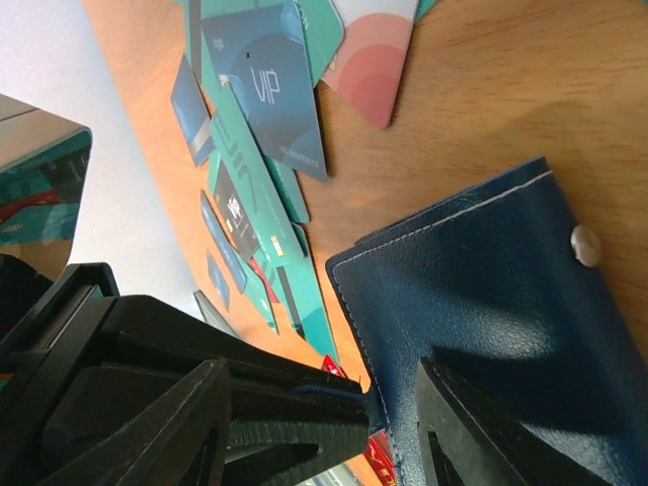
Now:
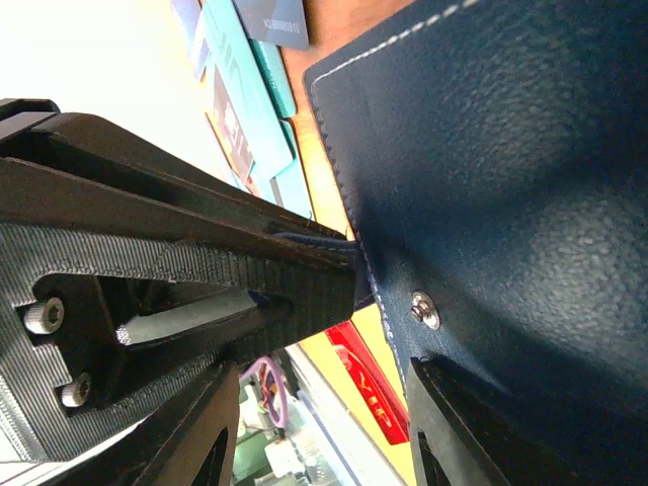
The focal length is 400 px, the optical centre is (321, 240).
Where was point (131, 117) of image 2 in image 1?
[116, 181]
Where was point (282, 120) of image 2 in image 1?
[295, 224]
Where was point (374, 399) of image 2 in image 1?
[384, 470]
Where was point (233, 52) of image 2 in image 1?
[244, 159]
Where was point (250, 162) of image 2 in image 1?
[255, 247]
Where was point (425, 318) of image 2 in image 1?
hidden
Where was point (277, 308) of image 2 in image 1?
moved
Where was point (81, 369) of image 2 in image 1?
out of view
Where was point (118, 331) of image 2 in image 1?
hidden
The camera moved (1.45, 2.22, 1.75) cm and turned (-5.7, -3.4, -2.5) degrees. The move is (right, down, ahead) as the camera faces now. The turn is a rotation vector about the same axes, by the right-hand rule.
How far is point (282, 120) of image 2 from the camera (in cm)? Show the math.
Same point in image 1: (295, 224)
Lens distortion: small
Without the rotation = (295, 224) rotated by (5.7, 3.4, 2.5) degrees = (320, 183)
Parallax in y = 183 - 120 = 63 px
Pixels from centre = 183 - 240 = -57 px
Depth = (focal length * move down - pixels from centre * move ahead) / parallax = (400 * 2.22 - (-57) * 1.75) / 63 = (888 - (-99.75)) / 63 = 987.75 / 63 = 15.7 cm
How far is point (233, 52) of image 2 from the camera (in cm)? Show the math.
Same point in image 1: (244, 159)
Lens distortion: small
Without the rotation = (244, 159) rotated by (5.7, 3.4, 2.5) degrees = (271, 115)
Parallax in y = 115 - 52 = 63 px
Pixels from centre = 115 - 240 = -125 px
Depth = (focal length * move down - pixels from centre * move ahead) / parallax = (400 * 2.22 - (-125) * 1.75) / 63 = (888 - (-218.75)) / 63 = 1106.75 / 63 = 17.6 cm
